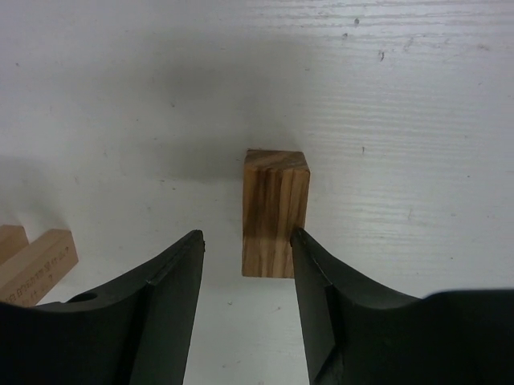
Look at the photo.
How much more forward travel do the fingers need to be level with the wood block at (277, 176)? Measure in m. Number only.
0.016
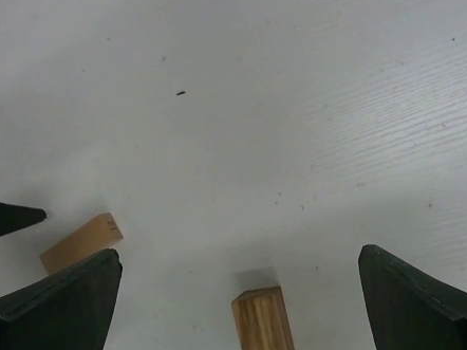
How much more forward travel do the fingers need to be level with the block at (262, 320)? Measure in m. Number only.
0.039
